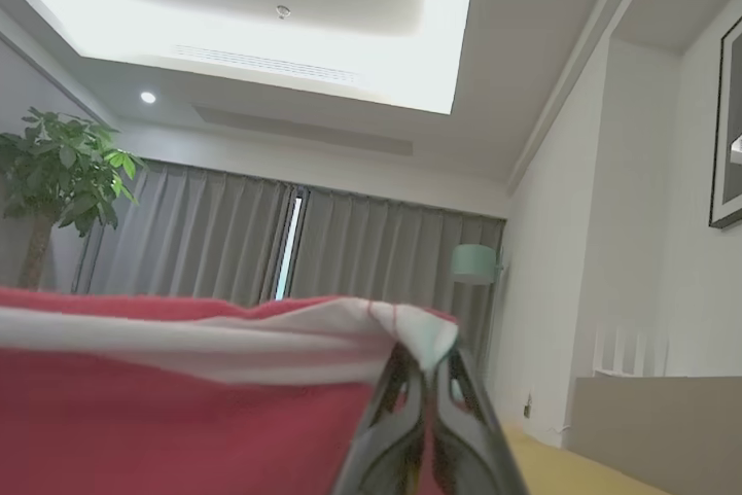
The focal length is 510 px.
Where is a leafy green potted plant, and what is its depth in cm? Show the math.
Pixel: (59, 170)
Edge pixels: (35, 108), (89, 234)
Apparent size = sqrt((89 - 35)^2 + (234 - 108)^2) = 137 px
Physical size: about 76.9 cm
Depth = focal length * physical size / apparent size = 510 * 76.9 / 137 = 286.3 cm
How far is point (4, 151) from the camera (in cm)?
268.3
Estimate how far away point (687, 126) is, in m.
1.733
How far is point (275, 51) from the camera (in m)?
2.860
